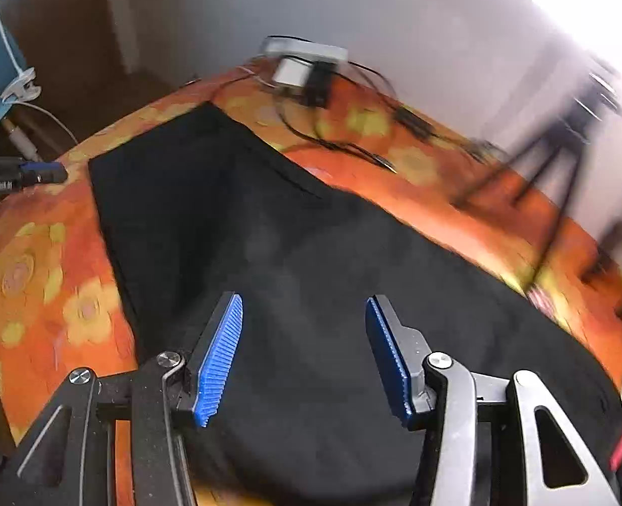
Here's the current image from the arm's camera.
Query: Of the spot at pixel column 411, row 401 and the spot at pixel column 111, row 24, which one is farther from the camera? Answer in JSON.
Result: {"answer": "spot at pixel column 111, row 24"}
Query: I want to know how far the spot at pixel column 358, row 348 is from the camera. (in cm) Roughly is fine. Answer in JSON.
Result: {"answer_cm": 19}
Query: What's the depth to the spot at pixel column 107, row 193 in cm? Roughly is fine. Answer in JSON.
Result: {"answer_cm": 28}
